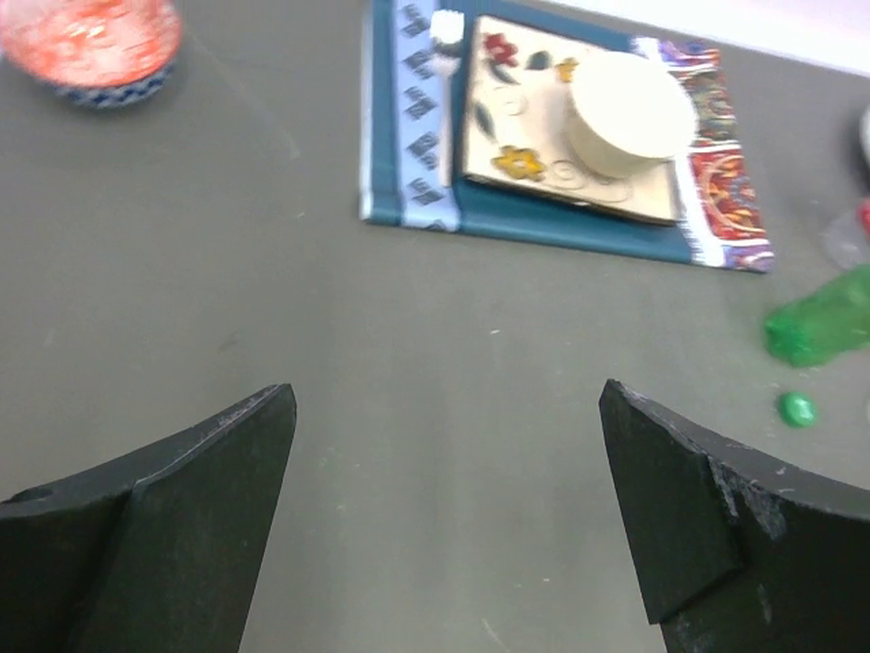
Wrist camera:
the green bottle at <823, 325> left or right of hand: right
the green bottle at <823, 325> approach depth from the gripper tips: 0.201 m
